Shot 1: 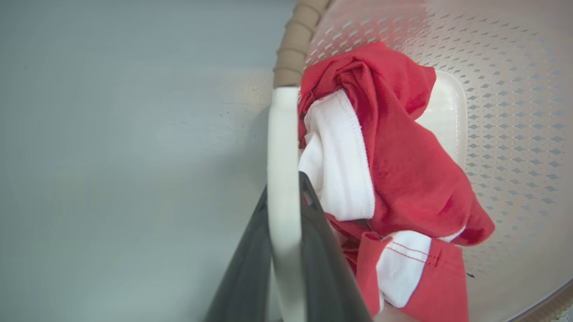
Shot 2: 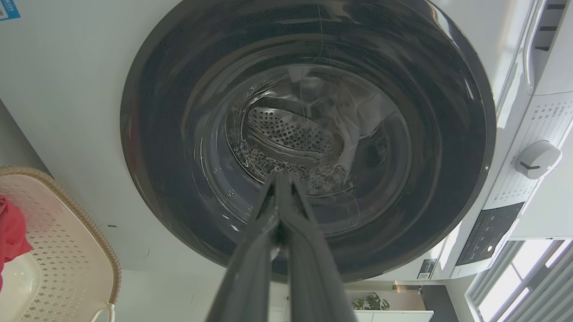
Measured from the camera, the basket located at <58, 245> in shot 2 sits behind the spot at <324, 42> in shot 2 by 4 inches.
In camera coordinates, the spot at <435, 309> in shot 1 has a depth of 5 inches.
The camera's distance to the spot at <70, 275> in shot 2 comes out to 16 inches.
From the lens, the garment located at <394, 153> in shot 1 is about 5 inches away.
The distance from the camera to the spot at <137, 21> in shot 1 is 8 inches.
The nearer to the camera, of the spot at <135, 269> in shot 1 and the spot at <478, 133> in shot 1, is the spot at <135, 269> in shot 1.
